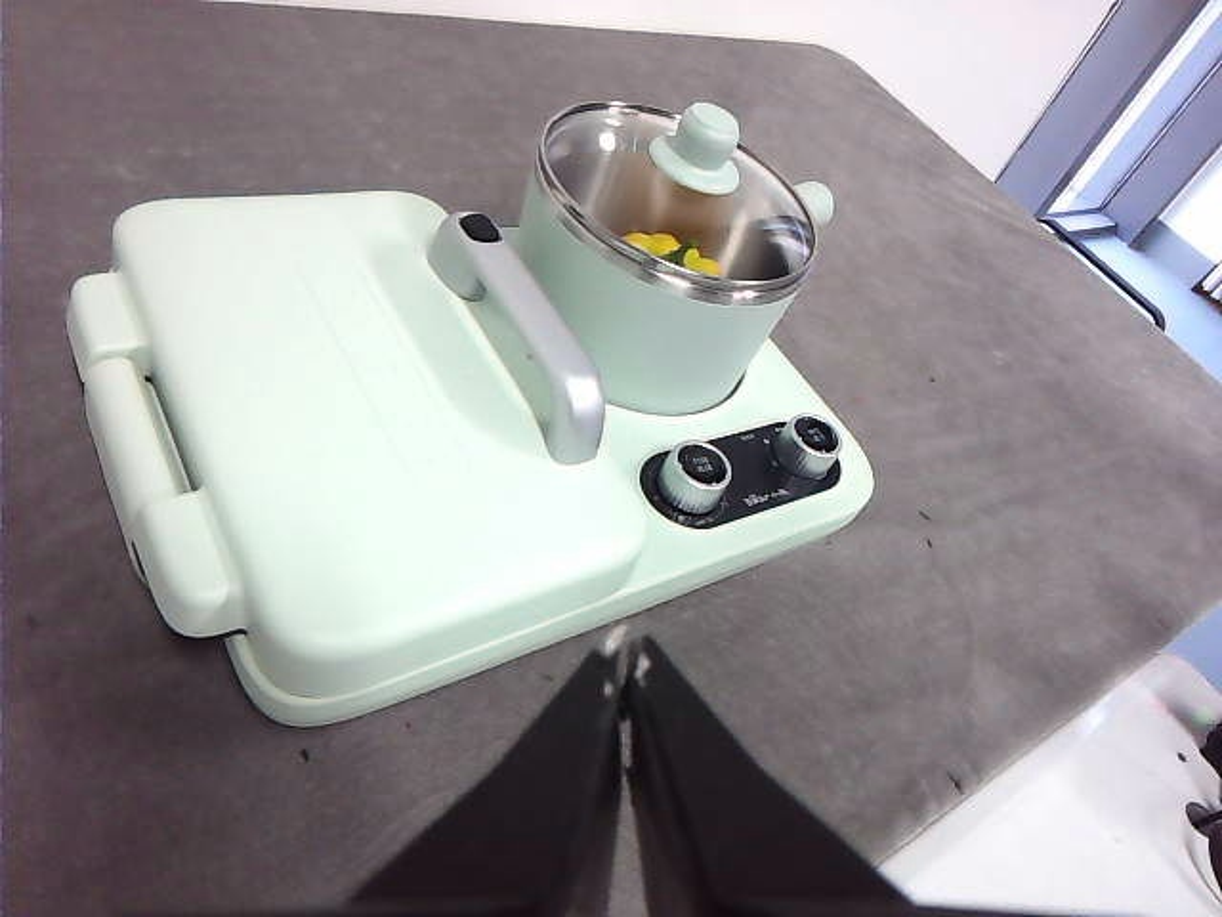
* **the mint-green knob_width:** 4 cm
* **the mint-green knob depth:** 43 cm
* **direct distance the lid at 655,186–the mint-green knob at 697,151:** 4 cm
